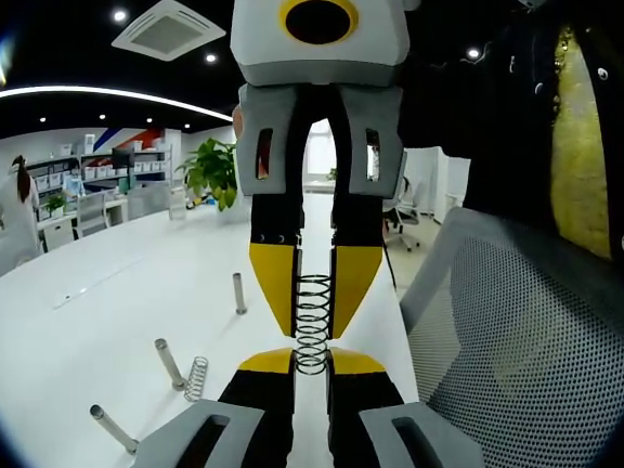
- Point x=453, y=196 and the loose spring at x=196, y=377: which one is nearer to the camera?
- The closer one is the loose spring at x=196, y=377.
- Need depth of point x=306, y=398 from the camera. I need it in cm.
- Roughly 17 centimeters from the viewpoint.
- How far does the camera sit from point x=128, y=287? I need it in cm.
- About 32 centimeters.
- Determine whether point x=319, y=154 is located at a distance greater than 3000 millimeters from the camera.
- yes
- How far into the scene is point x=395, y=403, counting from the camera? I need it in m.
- Point x=395, y=403 sits about 0.06 meters away.
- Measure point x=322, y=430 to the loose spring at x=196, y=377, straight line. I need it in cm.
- Approximately 13 centimeters.
